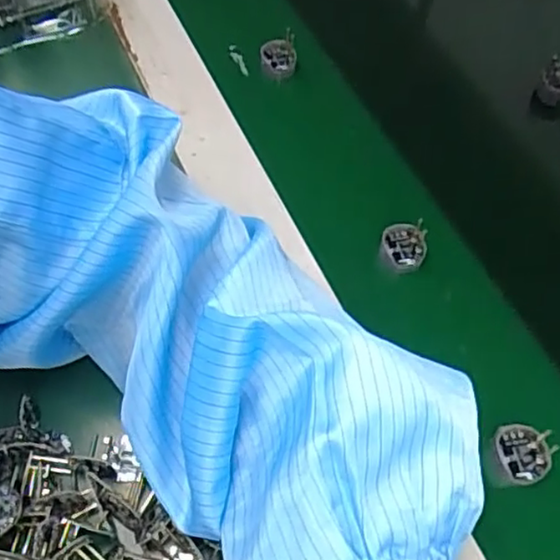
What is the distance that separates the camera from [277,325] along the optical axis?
10.66 inches

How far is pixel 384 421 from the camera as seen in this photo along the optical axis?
255mm

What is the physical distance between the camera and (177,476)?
0.300m

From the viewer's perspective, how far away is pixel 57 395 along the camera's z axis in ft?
1.164

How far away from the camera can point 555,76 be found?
497 millimetres

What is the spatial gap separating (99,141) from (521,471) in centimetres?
26.7

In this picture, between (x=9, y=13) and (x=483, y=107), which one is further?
(x=483, y=107)

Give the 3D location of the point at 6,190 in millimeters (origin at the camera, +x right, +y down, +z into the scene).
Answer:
(-117, -38, 273)

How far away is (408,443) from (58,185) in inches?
7.42

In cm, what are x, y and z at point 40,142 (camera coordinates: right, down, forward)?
(-10.6, -6.0, 28.4)

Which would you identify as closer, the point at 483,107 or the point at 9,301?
the point at 9,301

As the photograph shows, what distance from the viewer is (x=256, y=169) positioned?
44.1 centimetres

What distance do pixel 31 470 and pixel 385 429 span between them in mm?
184

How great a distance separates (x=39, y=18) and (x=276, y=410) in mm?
391

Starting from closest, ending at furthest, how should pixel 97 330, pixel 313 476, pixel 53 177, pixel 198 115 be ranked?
pixel 313 476
pixel 53 177
pixel 97 330
pixel 198 115

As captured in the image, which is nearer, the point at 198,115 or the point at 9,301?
the point at 9,301

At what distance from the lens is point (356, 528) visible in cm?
24.5

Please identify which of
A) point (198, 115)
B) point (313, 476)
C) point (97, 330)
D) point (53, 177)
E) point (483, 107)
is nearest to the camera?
point (313, 476)

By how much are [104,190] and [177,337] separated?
80 mm

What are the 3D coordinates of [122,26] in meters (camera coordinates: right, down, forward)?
(-0.128, -0.204, 0.526)

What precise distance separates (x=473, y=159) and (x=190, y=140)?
28.84 inches

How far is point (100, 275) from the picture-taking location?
320 millimetres

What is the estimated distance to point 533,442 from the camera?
0.347m
